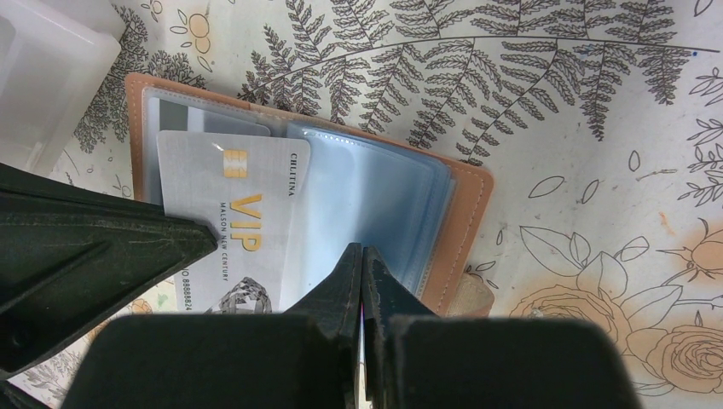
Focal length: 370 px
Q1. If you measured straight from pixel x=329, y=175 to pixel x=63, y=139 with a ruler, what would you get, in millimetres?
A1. It comes to 134 mm.

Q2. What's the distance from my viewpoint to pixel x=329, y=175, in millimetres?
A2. Around 145 mm.

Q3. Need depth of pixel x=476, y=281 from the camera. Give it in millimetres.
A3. About 145 mm from the camera.

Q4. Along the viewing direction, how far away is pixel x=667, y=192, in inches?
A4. 4.5 in, roughly.

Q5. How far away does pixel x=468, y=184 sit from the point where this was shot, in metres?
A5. Maybe 0.134 m.

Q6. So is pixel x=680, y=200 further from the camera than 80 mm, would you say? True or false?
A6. True.

